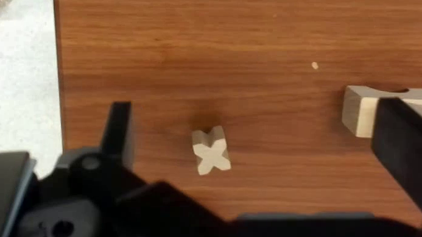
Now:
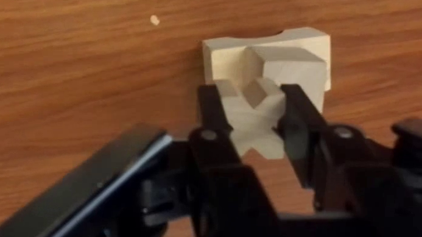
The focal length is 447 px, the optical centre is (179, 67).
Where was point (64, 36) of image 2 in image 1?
[247, 66]
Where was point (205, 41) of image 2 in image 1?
[349, 87]
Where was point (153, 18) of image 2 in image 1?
[313, 64]
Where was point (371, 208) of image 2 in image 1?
on the gripper
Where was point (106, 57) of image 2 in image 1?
[273, 86]
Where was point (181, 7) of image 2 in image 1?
[336, 59]
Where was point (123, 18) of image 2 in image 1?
[292, 60]
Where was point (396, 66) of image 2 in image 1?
out of view
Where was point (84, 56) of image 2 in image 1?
[257, 82]
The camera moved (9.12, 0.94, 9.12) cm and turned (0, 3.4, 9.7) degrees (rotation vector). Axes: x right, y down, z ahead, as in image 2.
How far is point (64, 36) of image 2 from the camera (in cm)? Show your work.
Match in image 1: (247, 66)
Lens distortion: small
Without the rotation = (247, 66) rotated by (0, -3.4, -9.7) degrees = (219, 57)
Parallax in x = 219 − 64 = 155 px
Pixels from centre = 219 − 179 = 40 px
Depth = (focal length × move right − pixels from centre × move ahead) / parallax = (447 × 9.12 − 40 × 9.12) / 155 = (4076.64 − 364.8) / 155 = 3711.84 / 155 = 23.9 cm
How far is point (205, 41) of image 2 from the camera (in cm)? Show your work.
Match in image 1: (349, 87)
Lens distortion: small
Without the rotation = (349, 87) rotated by (0, -3.4, -9.7) degrees = (320, 60)
Parallax in x = 320 − 205 = 115 px
Pixels from centre = 320 − 179 = 141 px
Depth = (focal length × move right − pixels from centre × move ahead) / parallax = (447 × 9.12 − 141 × 9.12) / 115 = (4076.64 − 1285.92) / 115 = 2790.72 / 115 = 24.3 cm
